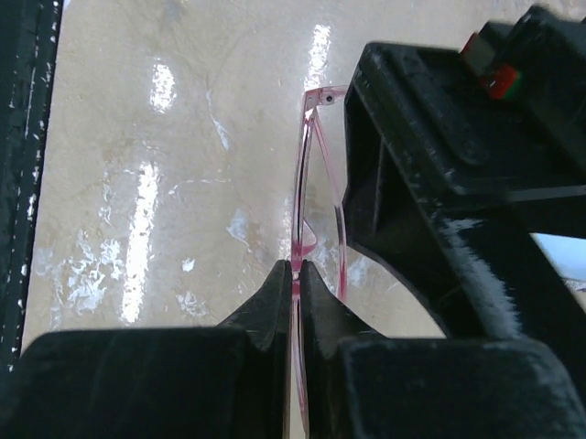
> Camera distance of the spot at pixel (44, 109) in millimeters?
I'd estimate 246mm.
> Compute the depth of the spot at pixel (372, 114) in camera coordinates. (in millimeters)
The spot at pixel (372, 114) sits about 88mm away.
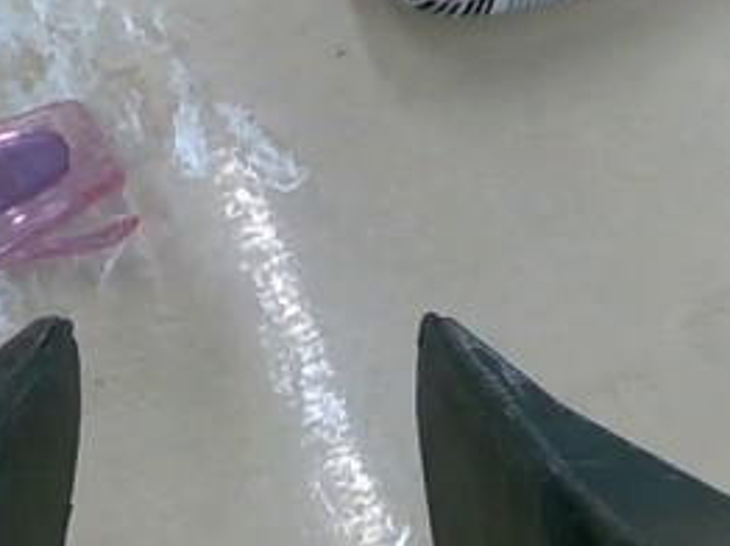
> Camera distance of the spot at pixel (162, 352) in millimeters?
I'd estimate 305mm.
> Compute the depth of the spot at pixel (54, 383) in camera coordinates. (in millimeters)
The spot at pixel (54, 383) sits about 129mm away.
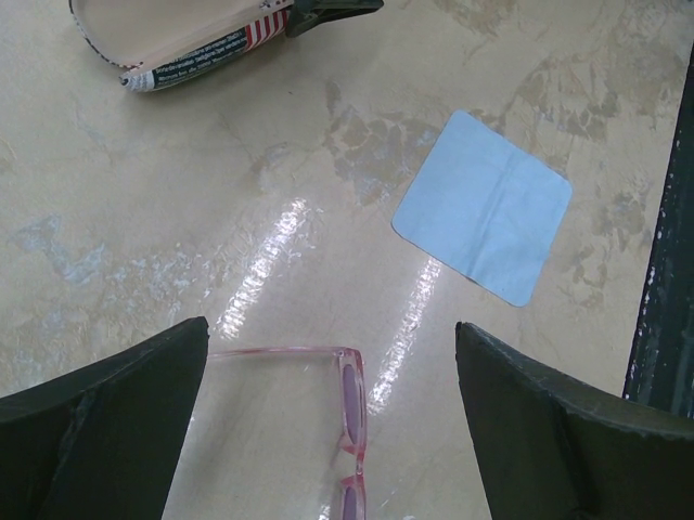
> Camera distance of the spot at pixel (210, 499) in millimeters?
I'd estimate 266mm.
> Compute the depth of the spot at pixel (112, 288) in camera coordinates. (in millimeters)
The spot at pixel (112, 288) sits about 284mm away.
